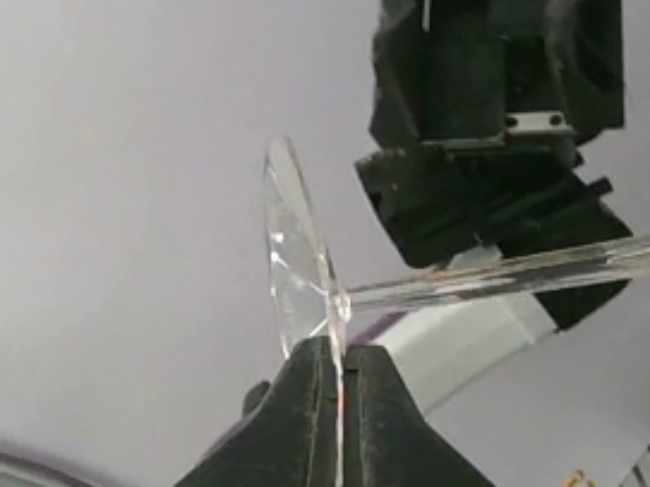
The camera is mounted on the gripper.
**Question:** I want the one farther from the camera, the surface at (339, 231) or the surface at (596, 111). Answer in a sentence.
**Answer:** The surface at (339, 231) lies farther out.

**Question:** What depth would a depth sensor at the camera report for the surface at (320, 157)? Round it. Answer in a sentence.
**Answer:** It's roughly 82 cm from the lens.

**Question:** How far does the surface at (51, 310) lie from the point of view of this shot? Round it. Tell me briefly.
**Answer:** Close to 88 cm.

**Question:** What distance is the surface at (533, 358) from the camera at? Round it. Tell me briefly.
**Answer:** Estimated at 91 cm.

